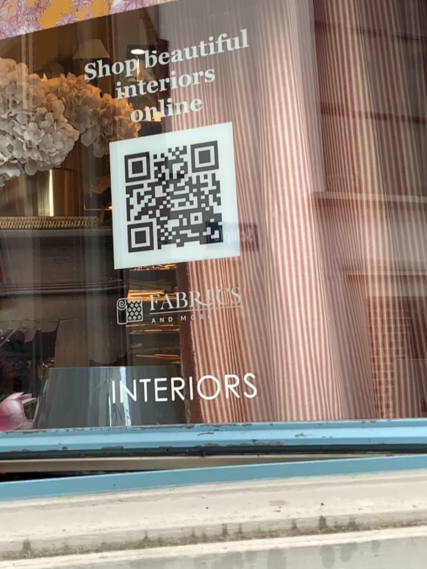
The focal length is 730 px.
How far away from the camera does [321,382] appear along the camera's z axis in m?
1.15

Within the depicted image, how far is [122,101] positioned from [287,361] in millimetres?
506

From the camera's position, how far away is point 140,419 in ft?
3.87

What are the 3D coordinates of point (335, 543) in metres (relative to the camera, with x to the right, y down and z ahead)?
(0.11, 0.24, 0.69)

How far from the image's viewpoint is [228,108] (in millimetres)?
1269

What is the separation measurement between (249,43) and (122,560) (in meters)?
0.90

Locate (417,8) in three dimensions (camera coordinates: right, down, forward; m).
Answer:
(0.37, -0.51, 1.35)

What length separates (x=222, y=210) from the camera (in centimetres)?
110

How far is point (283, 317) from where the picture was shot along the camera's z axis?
3.87 ft

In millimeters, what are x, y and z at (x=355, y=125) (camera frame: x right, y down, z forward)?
(234, -262, 1209)

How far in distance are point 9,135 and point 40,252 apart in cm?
24

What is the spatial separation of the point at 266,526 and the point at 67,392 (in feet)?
1.86

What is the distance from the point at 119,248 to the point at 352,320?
15.2 inches

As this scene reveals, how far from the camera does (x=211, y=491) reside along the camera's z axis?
77 centimetres

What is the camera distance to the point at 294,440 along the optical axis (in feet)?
3.23

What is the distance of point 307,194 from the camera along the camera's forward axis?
1.17 meters

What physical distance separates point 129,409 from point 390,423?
43 cm

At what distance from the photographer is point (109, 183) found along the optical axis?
118 centimetres
